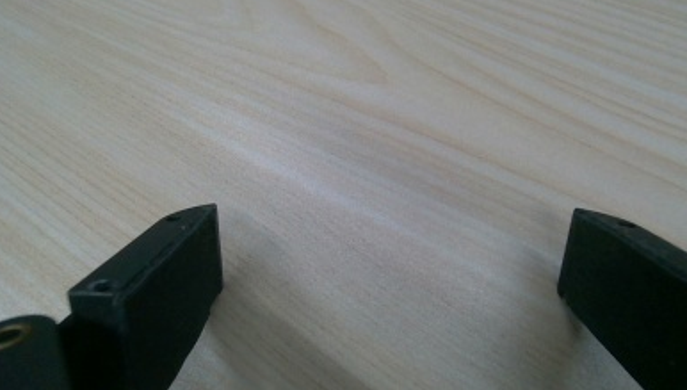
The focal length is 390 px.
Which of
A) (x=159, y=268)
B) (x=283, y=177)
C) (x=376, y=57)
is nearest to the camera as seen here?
(x=159, y=268)

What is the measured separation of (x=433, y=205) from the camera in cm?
11.2

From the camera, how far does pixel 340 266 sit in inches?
4.11

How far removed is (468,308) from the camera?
9.8 centimetres

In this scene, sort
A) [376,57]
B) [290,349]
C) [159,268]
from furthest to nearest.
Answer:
[376,57] > [290,349] > [159,268]

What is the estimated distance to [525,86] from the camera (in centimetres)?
13.3

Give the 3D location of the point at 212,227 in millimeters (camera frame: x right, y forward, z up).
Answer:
(-27, 82, -7)

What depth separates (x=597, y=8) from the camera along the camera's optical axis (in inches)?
5.94

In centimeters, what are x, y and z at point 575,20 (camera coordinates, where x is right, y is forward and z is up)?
(9.1, 14.8, 6.8)

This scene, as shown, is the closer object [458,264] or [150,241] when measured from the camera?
[150,241]

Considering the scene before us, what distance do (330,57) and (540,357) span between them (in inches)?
4.49

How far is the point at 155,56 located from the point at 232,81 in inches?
1.28

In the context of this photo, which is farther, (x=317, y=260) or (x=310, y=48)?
(x=310, y=48)

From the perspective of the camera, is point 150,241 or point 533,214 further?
point 533,214

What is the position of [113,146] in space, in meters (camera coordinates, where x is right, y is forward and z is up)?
(-0.073, 0.124, 0.015)

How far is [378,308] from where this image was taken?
0.324 feet

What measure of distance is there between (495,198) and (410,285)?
0.122ft

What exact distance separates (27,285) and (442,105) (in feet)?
0.431

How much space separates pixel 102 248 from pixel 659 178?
16.4cm

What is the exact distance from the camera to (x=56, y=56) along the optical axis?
0.470ft

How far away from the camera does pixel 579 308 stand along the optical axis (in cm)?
8.2

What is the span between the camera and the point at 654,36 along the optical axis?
0.143m

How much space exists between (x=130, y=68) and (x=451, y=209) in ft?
0.399
